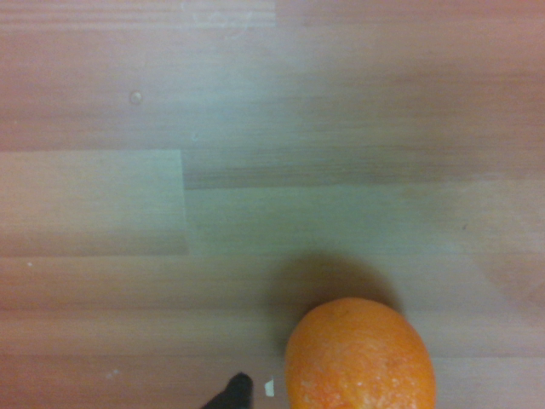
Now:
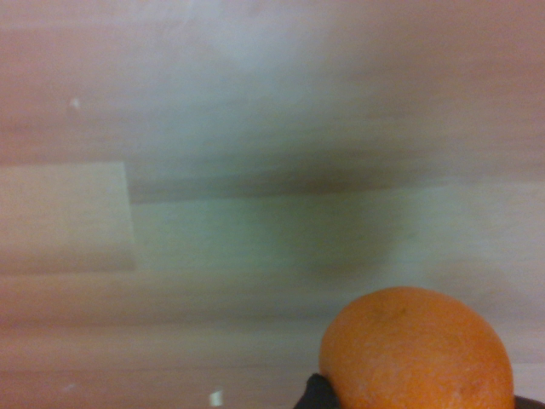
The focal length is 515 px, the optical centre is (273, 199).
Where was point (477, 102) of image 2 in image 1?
[484, 126]
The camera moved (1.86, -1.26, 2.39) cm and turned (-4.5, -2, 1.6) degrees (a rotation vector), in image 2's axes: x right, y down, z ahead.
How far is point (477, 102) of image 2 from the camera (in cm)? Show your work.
Match in image 1: (484, 126)
Lens distortion: small
Corrected for the turn = (484, 126) rotated by (4.5, 2, -1.6) degrees = (506, 76)
Shift in x = 506 - 477 = 29 px
Pixels from centre = 506 - 273 = 233 px
Depth = (focal length · move right - pixels from centre · move ahead) / shift = (515 · 1.86 - 233 · 2.39) / 29 = (957.9 - 556.87) / 29 = 401.03 / 29 = 13.8 cm
